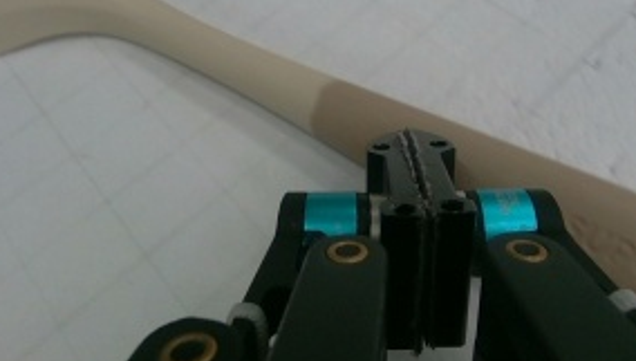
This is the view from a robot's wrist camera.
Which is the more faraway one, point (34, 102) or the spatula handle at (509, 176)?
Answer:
point (34, 102)
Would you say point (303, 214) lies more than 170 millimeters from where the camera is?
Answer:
No
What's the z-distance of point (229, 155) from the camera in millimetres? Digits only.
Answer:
130
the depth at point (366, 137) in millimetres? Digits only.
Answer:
102
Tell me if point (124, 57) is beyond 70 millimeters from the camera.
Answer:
Yes
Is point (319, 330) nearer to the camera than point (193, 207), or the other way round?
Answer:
point (319, 330)
